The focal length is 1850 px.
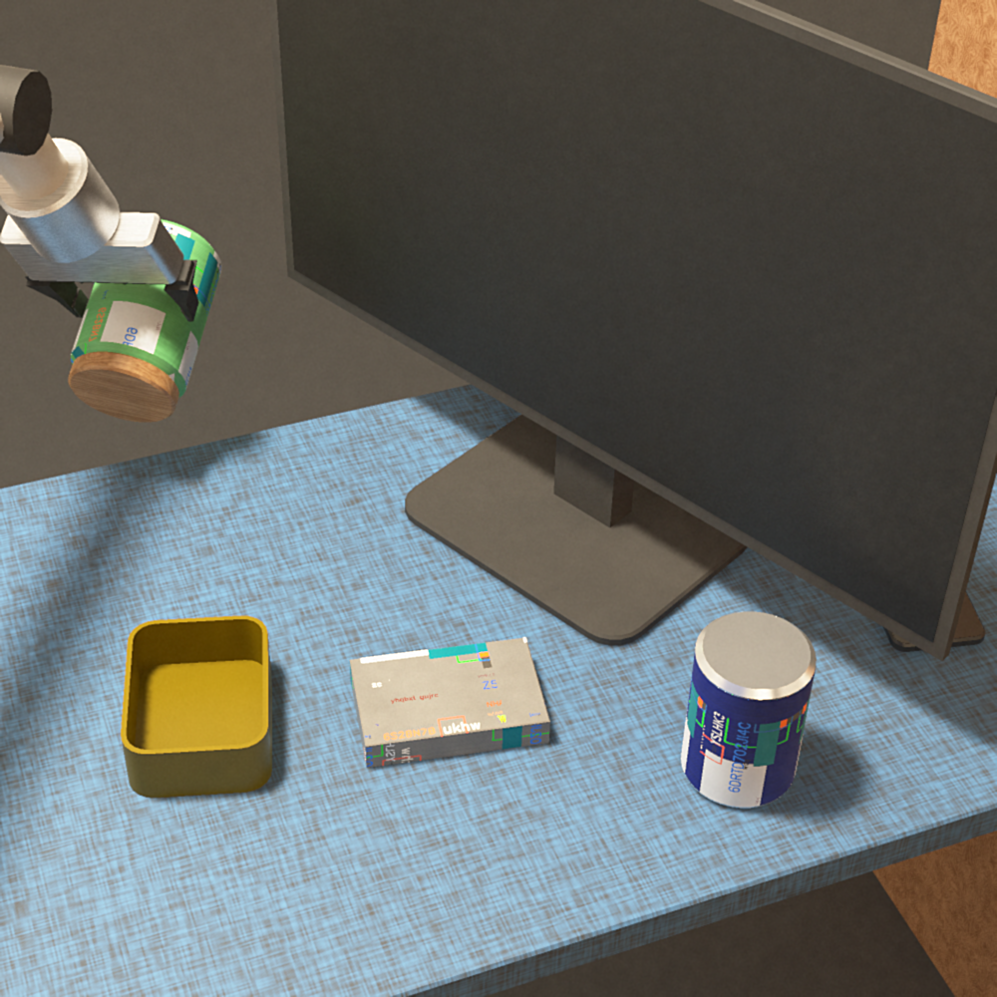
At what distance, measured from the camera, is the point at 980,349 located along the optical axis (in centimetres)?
102.6

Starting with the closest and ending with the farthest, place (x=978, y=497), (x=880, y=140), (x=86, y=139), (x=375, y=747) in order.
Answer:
(x=880, y=140), (x=978, y=497), (x=375, y=747), (x=86, y=139)

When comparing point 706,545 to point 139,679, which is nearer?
point 139,679

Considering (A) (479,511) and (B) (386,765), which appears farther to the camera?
(A) (479,511)

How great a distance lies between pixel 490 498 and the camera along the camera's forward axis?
137.9 centimetres

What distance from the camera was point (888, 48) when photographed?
3.263 metres

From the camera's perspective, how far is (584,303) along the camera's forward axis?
1238mm

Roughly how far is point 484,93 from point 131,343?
31.7cm

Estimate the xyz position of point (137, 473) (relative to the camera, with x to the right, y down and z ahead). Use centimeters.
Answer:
(-27.6, -1.9, 140.8)

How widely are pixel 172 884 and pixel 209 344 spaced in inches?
60.43

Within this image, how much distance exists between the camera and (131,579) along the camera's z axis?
1.321 metres

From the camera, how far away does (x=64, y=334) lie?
2588mm

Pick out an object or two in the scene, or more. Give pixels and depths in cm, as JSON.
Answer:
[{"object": "jar", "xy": [143, 340], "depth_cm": 132.2}, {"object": "monitor", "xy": [664, 288], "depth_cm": 117.7}]

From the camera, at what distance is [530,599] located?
130.9 centimetres

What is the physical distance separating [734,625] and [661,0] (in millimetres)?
378

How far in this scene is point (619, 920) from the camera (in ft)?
3.643

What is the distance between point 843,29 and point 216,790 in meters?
2.504

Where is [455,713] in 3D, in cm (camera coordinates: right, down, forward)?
(-2.8, 14.0, 120.2)
